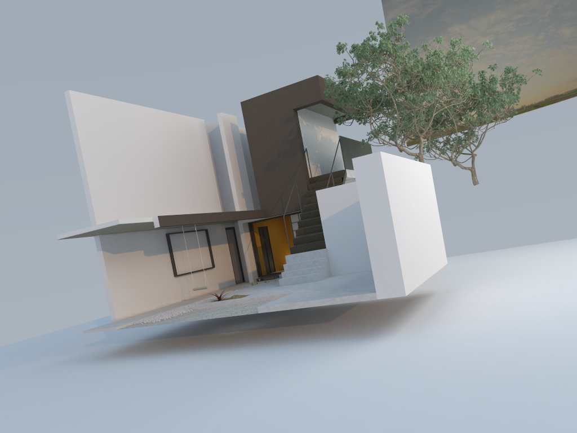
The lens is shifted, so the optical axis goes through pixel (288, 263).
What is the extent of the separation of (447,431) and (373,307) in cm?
716

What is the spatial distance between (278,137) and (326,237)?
4356 mm

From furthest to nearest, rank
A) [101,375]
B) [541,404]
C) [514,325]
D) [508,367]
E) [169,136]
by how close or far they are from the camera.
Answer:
1. [169,136]
2. [101,375]
3. [514,325]
4. [508,367]
5. [541,404]

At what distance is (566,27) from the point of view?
803 inches

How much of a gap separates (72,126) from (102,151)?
2.99 ft

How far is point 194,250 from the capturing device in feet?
51.2

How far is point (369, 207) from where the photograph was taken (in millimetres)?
8131

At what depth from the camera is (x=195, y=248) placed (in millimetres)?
15669

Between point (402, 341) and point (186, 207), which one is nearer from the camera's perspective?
point (402, 341)

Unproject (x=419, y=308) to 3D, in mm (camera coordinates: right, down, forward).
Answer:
(2710, 921, 10289)

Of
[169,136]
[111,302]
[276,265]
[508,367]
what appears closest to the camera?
[508,367]

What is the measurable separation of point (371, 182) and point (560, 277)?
5.48m

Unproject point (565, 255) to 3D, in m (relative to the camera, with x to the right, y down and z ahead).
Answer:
(7.82, -0.22, 14.05)

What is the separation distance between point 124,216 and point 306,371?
8.16 metres

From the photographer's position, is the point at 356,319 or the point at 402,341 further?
the point at 356,319

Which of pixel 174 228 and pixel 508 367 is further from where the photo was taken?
pixel 174 228

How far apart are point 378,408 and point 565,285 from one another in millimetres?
6588

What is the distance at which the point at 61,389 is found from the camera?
9.00 m

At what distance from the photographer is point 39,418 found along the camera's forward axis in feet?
23.8

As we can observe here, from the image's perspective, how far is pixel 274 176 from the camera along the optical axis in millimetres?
15702

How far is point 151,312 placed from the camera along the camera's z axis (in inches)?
516

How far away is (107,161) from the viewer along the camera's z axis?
42.6 feet

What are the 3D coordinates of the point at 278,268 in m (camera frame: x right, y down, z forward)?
(-0.37, 0.19, 18.59)
